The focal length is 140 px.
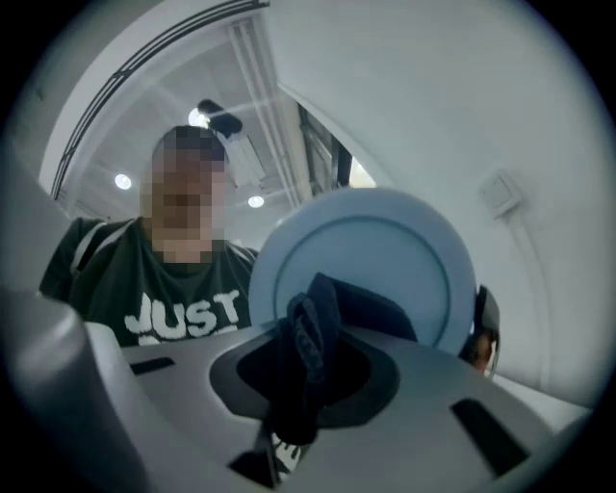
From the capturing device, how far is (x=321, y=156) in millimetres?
2129

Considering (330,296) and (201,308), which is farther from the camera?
(201,308)

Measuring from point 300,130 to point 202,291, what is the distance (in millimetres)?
3751

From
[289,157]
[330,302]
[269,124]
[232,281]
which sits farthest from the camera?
[289,157]

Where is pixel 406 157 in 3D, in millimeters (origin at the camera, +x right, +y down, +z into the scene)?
(345, -318, 412)

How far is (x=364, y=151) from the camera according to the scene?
636mm

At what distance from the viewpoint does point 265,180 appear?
412.7cm

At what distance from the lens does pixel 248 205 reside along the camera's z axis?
13.897ft

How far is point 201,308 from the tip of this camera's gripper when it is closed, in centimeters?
16.0

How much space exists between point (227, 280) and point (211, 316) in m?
0.067

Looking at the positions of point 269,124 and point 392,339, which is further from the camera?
point 269,124

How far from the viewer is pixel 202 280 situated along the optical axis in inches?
7.51

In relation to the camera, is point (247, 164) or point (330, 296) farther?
point (247, 164)

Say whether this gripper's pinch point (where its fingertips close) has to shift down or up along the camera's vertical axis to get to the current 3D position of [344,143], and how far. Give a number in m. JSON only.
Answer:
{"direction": "up", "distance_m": 0.695}

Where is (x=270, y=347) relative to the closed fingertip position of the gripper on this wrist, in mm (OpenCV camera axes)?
(-15, 5, -34)

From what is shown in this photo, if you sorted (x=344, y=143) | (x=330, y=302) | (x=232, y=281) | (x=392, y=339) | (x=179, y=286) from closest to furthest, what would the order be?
(x=392, y=339)
(x=330, y=302)
(x=179, y=286)
(x=232, y=281)
(x=344, y=143)

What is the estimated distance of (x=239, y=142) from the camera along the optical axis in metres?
2.994

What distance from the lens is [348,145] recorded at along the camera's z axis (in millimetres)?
744

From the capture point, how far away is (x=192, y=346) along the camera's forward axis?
5.3 cm

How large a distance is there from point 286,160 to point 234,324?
4.250 m

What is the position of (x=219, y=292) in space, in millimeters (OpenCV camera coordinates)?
(-138, 70, 197)

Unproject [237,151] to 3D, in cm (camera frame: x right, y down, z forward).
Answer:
(-189.8, -249.5, 317.6)

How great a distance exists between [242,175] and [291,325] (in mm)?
4678

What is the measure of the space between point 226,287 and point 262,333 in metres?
0.172

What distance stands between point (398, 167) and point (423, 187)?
0.139 m

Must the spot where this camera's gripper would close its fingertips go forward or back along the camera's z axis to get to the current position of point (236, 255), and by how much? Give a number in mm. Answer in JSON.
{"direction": "forward", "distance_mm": 171}

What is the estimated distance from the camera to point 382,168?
562 mm
